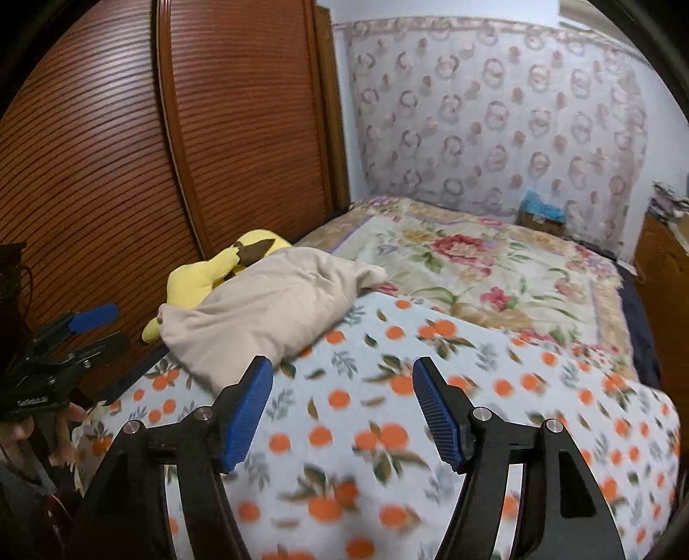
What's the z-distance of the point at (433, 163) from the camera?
64 inches
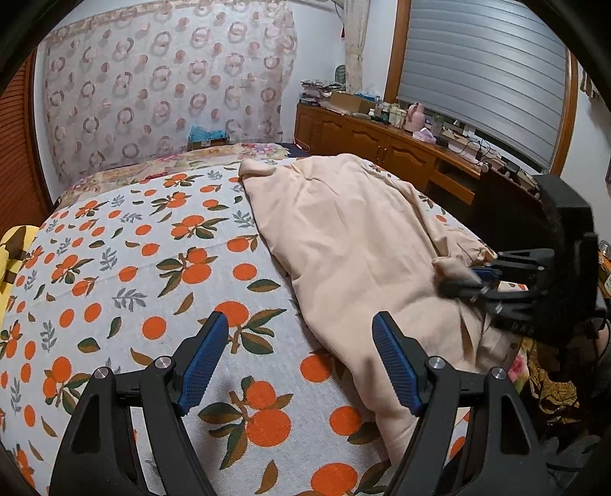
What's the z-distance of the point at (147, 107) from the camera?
50 inches
